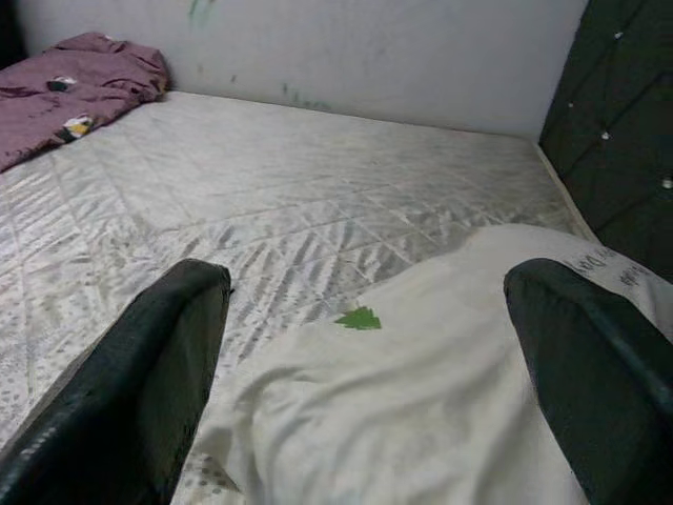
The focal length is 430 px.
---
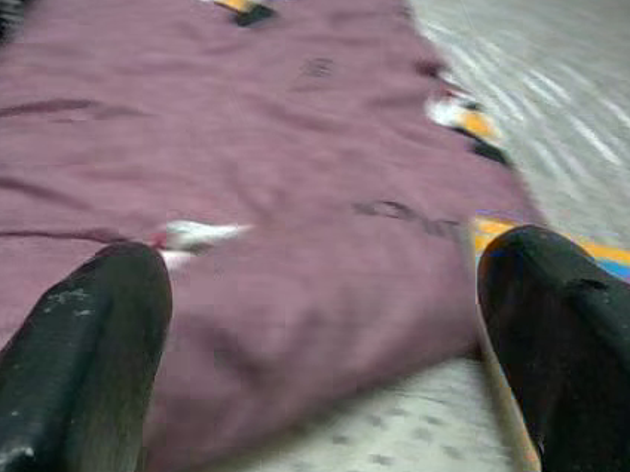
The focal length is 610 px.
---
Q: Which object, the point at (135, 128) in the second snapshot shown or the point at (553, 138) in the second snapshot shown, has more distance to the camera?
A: the point at (553, 138) in the second snapshot shown
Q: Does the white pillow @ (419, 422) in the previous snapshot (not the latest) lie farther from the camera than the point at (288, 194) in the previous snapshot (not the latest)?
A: nope
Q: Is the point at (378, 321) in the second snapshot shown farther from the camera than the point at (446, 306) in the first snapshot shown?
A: nope
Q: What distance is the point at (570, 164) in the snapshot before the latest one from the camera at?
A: 105.8 cm
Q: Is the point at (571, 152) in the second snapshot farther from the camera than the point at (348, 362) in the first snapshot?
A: yep
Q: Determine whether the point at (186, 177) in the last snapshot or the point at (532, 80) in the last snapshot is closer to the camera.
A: the point at (186, 177) in the last snapshot
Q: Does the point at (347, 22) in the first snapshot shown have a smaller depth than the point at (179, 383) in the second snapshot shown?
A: nope
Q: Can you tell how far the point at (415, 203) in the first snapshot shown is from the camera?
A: 95.0 cm
